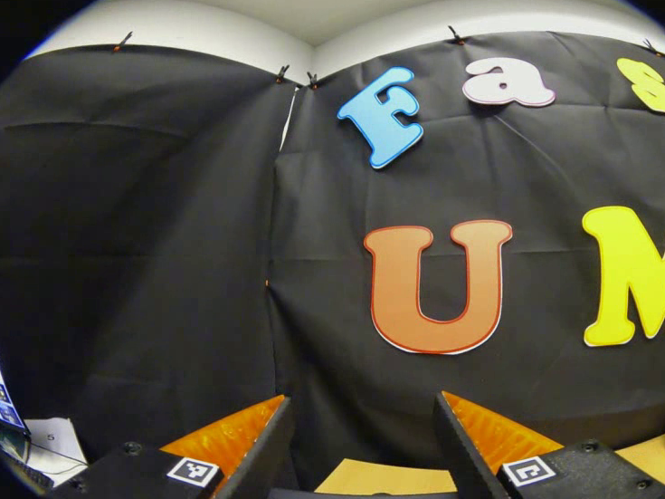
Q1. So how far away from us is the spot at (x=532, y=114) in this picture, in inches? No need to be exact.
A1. 17

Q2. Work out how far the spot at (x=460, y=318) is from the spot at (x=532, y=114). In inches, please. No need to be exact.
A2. 20

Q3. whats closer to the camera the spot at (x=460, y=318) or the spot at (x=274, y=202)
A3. spot at (x=460, y=318)

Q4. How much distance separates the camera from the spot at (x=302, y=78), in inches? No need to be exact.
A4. 34

